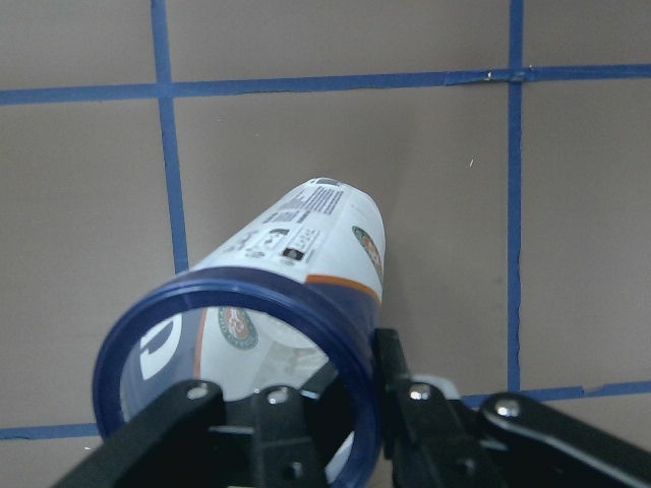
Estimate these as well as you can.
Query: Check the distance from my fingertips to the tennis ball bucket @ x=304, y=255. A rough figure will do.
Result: About 0.04 m straight-line.
